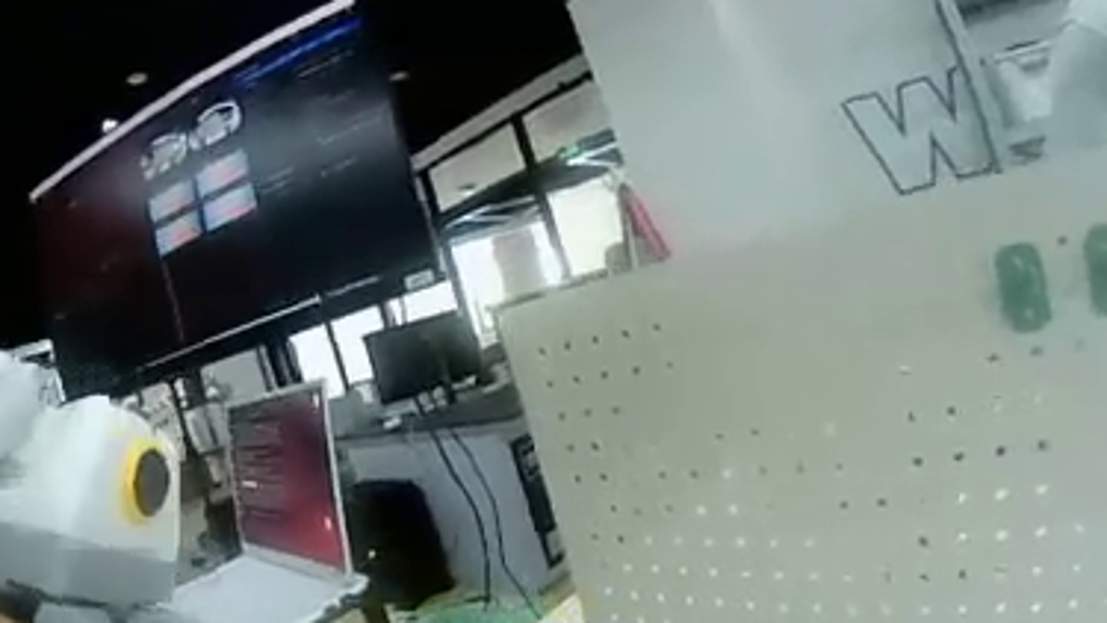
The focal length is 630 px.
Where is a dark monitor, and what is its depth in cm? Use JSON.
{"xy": [429, 355], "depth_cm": 309.6}
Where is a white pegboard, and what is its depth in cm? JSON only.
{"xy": [863, 512], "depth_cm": 31.1}
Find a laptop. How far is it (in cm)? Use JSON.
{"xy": [293, 580], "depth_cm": 75.7}
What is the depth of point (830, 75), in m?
2.220
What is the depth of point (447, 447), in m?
2.673
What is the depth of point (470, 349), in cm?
321.2
